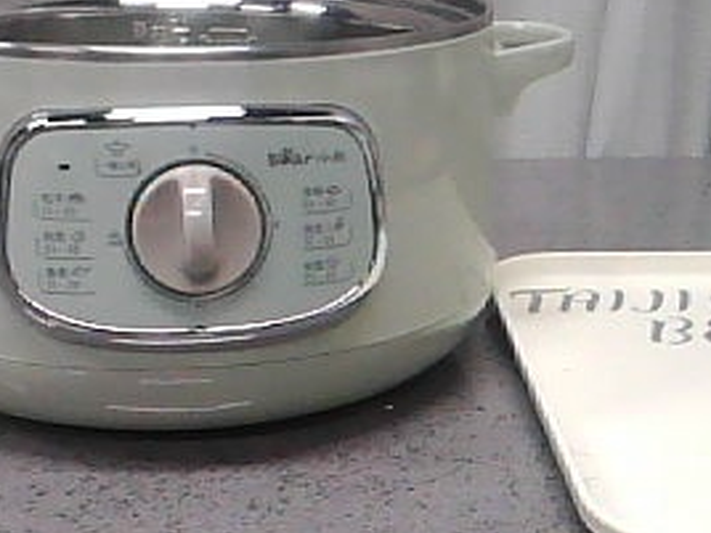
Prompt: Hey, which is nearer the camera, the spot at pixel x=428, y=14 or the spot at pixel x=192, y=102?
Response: The spot at pixel x=192, y=102.

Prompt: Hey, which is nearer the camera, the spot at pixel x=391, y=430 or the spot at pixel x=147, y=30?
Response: The spot at pixel x=391, y=430.

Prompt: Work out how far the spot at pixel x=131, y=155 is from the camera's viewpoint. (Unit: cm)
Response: Roughly 38.7 centimetres.

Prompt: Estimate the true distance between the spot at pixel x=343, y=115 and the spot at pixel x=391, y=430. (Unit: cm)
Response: Roughly 11.7 centimetres.

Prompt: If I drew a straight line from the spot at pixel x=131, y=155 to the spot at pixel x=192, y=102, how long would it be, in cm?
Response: Roughly 2.4 centimetres.

